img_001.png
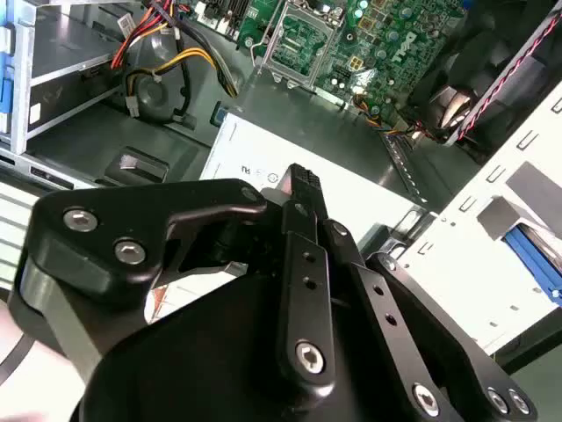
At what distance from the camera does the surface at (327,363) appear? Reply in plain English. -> I'd say 0.063 metres.
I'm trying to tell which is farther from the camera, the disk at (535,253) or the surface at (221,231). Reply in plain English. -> I think the disk at (535,253).
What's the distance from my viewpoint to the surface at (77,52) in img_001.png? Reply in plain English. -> Close to 0.257 metres.
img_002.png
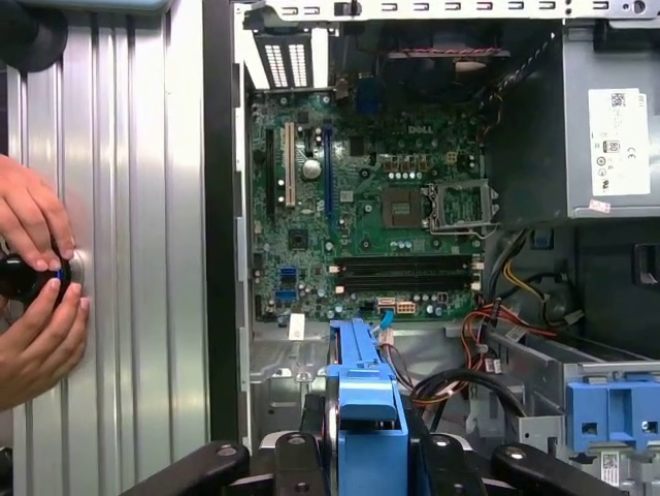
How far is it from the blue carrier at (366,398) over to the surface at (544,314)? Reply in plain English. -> roughly 0.349 metres
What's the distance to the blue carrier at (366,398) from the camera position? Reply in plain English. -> Approximately 0.124 metres.
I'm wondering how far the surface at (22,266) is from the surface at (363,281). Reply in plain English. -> My estimate is 0.339 metres.
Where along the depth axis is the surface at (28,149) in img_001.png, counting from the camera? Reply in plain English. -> Around 0.229 metres.
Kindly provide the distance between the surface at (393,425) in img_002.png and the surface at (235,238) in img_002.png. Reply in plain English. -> Looks like 0.185 metres.
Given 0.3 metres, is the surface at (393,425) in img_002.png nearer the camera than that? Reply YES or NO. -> YES
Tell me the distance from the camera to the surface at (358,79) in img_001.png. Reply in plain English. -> Looks like 0.312 metres.
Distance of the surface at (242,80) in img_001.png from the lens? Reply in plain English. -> Somewhere near 0.330 metres.
